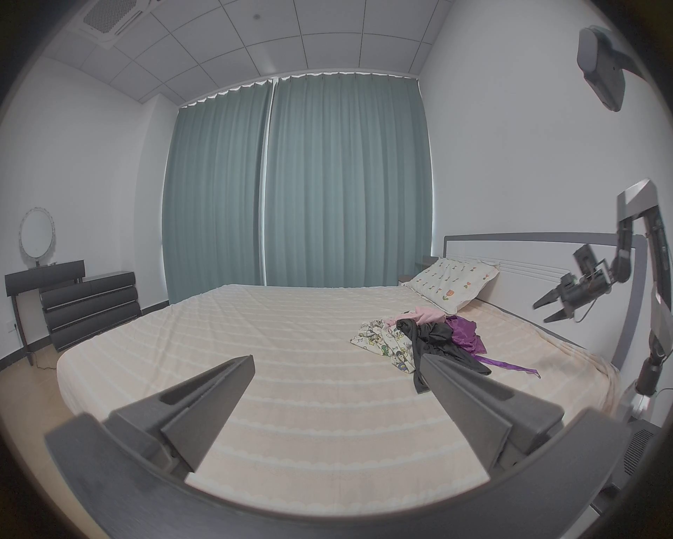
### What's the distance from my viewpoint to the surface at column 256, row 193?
Somewhere near 1763 millimetres.

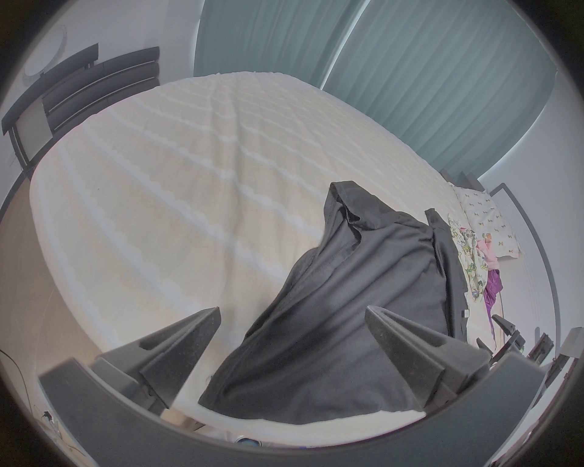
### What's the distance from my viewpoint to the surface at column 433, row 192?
Somewhere near 569 millimetres.

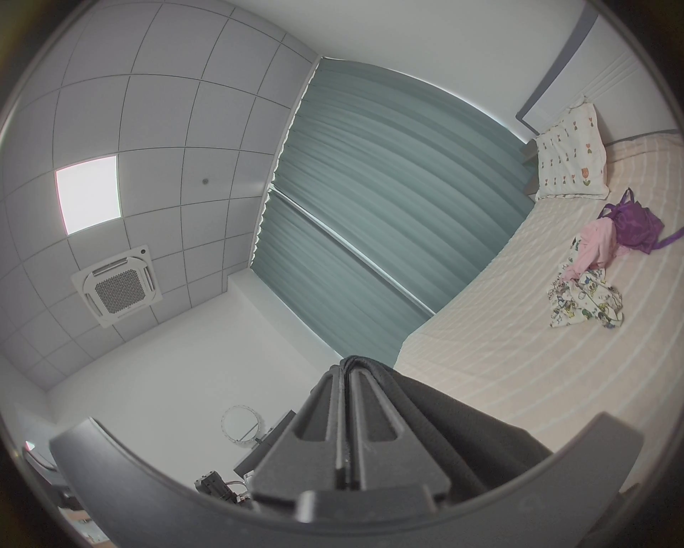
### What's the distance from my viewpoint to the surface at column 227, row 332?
Somewhere near 2519 millimetres.

